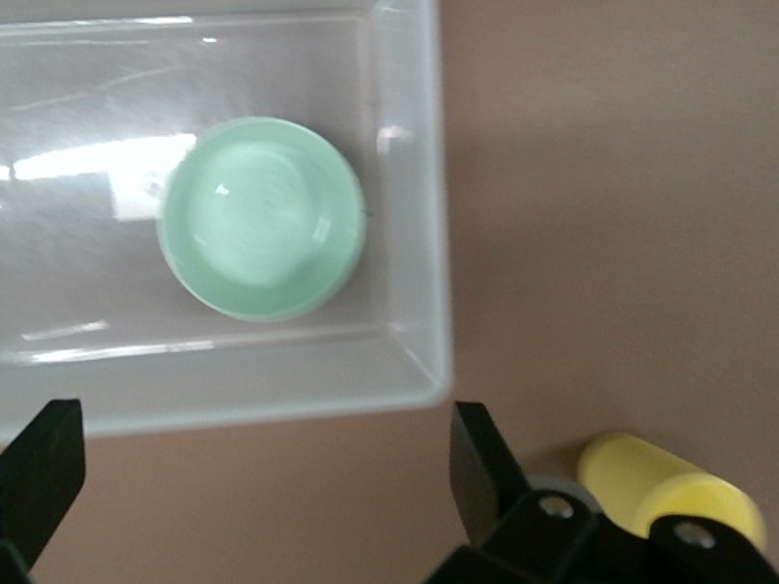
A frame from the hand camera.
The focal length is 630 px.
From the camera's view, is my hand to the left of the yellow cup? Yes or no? Yes
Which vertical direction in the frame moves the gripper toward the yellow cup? down
